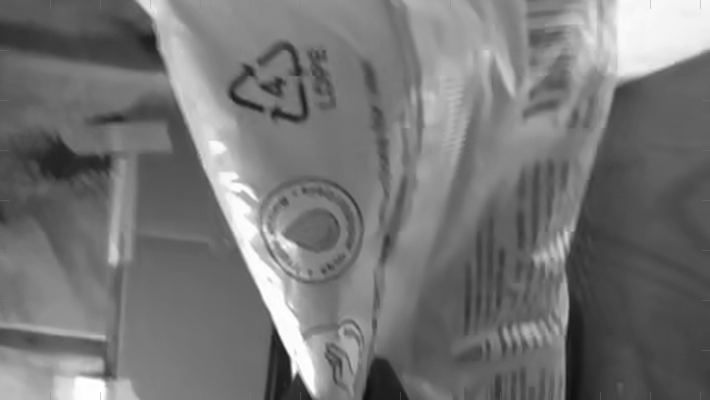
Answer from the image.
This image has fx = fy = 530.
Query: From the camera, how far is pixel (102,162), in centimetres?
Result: Approximately 87.7 cm
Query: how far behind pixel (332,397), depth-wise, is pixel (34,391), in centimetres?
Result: Approximately 81.3 cm
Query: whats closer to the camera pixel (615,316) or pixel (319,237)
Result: Pixel (319,237)
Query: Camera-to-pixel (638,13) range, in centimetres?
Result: Approximately 32.4 cm
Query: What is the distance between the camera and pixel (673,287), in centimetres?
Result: Approximately 36.1 cm
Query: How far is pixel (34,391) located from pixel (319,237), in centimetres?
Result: Approximately 104.0 cm
